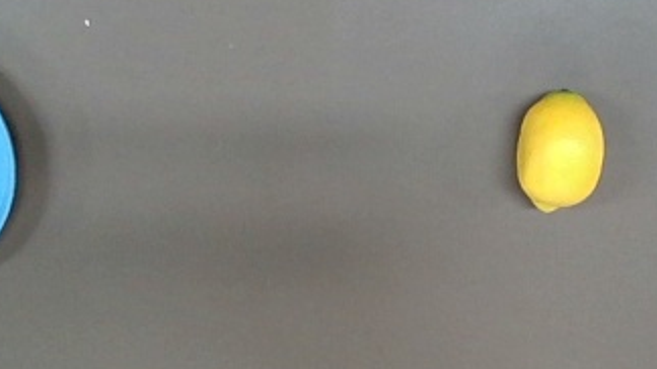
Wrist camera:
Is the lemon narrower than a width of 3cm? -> No
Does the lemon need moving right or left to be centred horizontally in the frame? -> left
